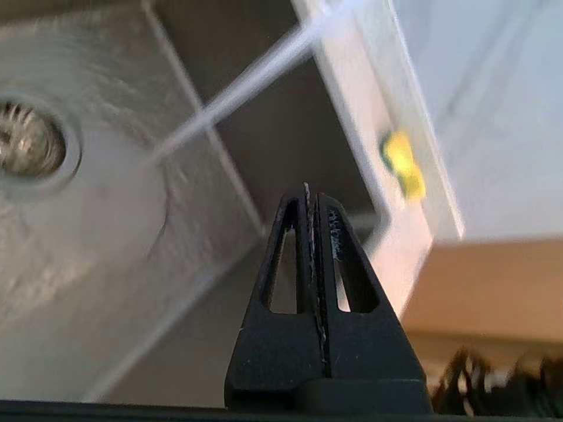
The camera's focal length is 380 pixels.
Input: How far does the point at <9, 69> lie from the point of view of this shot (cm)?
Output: 38.3 cm.
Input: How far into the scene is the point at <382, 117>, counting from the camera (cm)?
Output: Estimated at 52.5 cm.
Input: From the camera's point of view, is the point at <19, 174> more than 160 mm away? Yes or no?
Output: Yes
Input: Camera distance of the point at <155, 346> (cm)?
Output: Somewhere near 43.5 cm.
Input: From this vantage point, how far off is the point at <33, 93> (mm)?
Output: 398 mm or so.
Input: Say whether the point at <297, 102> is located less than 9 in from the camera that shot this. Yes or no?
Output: No
